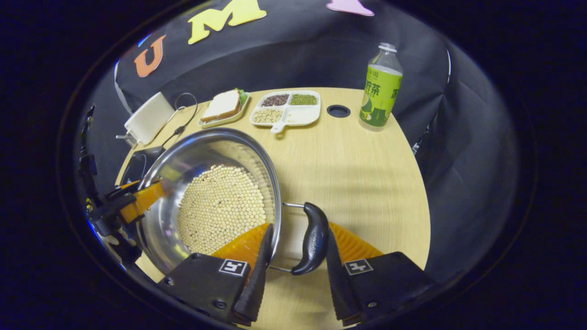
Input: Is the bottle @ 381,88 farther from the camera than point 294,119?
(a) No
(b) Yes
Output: (a)
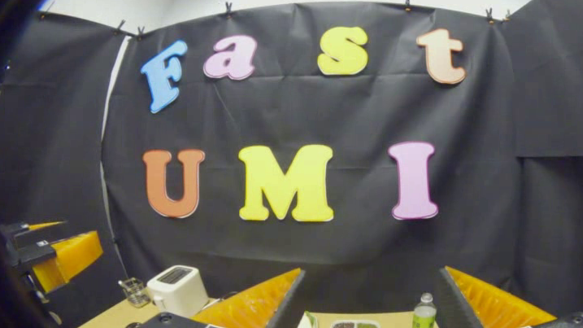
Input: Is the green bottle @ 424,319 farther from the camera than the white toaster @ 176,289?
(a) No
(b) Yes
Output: (a)
